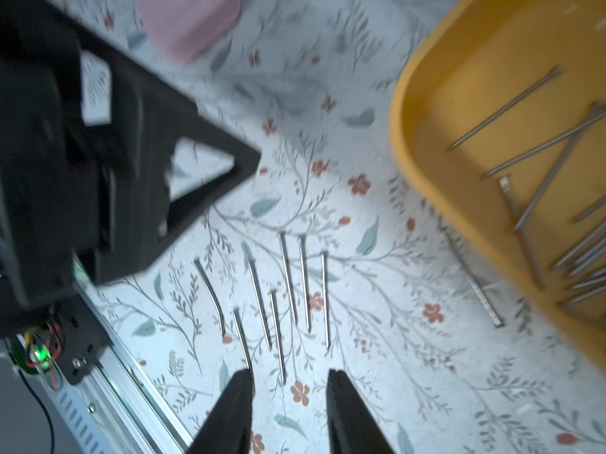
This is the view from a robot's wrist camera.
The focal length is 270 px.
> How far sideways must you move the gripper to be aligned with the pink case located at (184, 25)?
left by 3.9 in
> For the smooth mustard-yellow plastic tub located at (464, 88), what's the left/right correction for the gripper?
right by 4.7 in
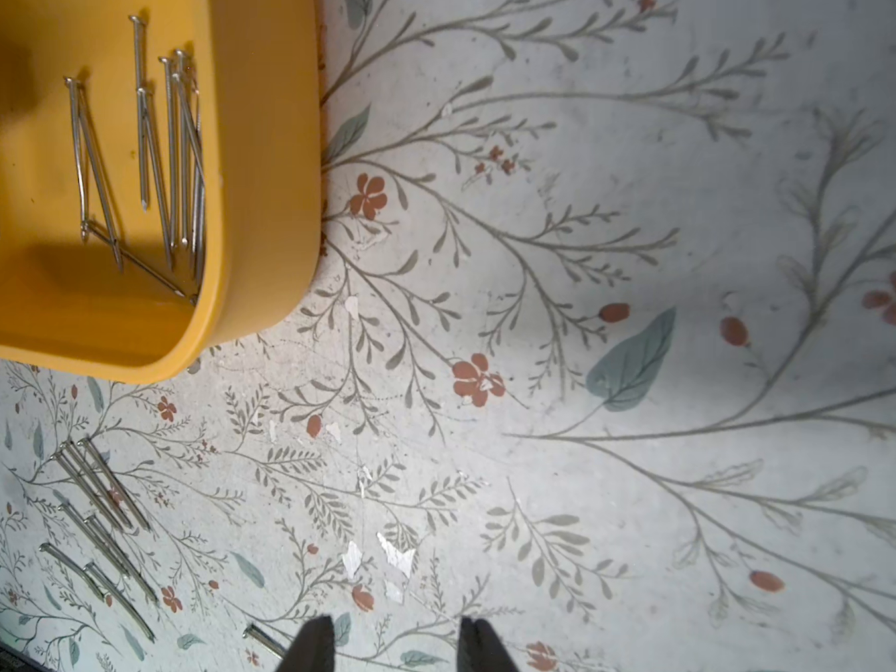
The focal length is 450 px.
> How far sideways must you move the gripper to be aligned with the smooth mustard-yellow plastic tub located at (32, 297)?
left by 8.7 in
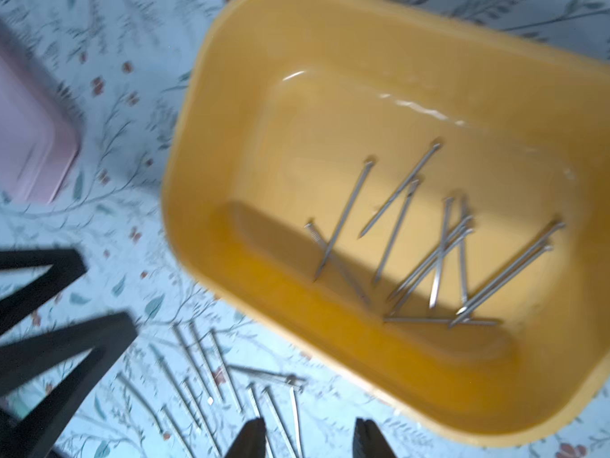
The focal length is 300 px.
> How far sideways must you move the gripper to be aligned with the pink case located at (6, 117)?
left by 11.7 in
